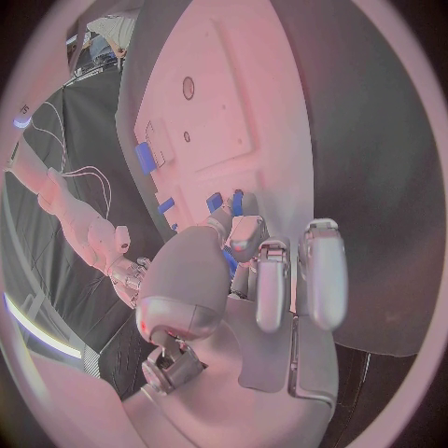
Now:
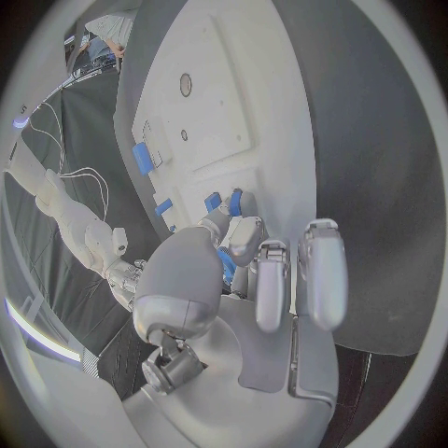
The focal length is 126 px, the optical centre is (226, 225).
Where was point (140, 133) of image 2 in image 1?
[143, 134]
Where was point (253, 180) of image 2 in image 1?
[254, 182]
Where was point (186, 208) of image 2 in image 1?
[188, 207]
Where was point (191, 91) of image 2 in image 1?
[194, 95]
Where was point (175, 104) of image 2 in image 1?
[177, 106]
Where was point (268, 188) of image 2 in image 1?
[268, 189]
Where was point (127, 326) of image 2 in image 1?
[128, 323]
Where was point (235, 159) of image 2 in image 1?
[237, 161]
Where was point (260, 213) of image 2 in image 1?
[261, 212]
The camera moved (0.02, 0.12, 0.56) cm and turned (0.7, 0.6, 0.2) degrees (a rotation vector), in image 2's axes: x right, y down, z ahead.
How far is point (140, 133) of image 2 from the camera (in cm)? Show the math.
Same point in image 1: (143, 134)
Lens distortion: too large to triangulate
Estimated depth: about 24.1 cm
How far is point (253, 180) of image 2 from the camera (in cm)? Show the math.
Same point in image 1: (254, 182)
Lens distortion: too large to triangulate
Estimated depth: about 11.8 cm
